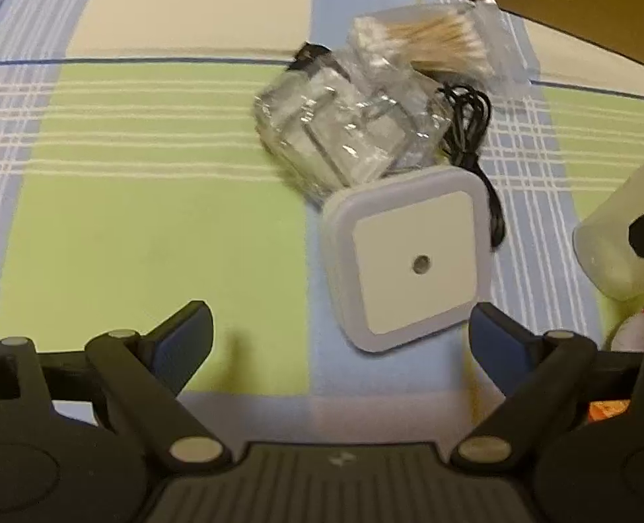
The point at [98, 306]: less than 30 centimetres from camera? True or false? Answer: true
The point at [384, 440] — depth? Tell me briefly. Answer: Looks like 20 centimetres.
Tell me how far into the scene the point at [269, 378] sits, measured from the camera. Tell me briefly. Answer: Looks like 20 centimetres.
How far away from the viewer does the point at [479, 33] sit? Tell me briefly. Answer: 25 centimetres from the camera.
